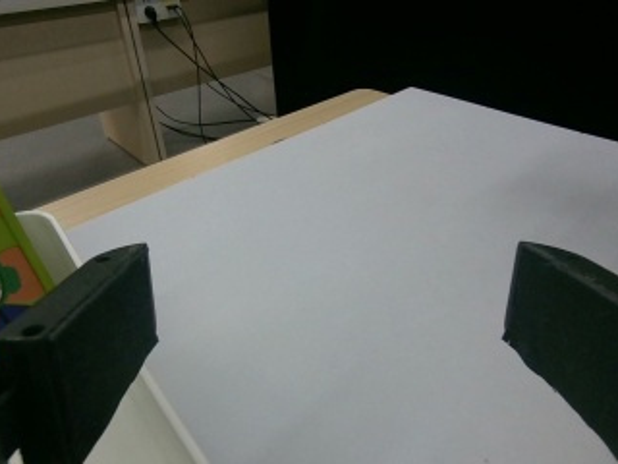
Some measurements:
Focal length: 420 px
(1) Which is the far one, the spot at pixel (55, 424) or the spot at pixel (385, 161)?
A. the spot at pixel (55, 424) B. the spot at pixel (385, 161)
Solution: B. the spot at pixel (385, 161)
(2) Does the gap between the lens and the spot at pixel (551, 283) exceed 50 mm?
A. No B. Yes
Solution: B. Yes
(3) Which one is more in the foreground, the spot at pixel (140, 122) or the spot at pixel (311, 198)?
A. the spot at pixel (140, 122) B. the spot at pixel (311, 198)
Solution: B. the spot at pixel (311, 198)
(4) what's the gap in depth from the spot at pixel (116, 265) to the spot at pixel (155, 26)
A. 1417 mm B. 645 mm
Solution: A. 1417 mm
(5) Can you measure the spot at pixel (155, 26) to the spot at pixel (140, 122)?
A. 625 mm B. 384 mm C. 236 mm
Solution: B. 384 mm
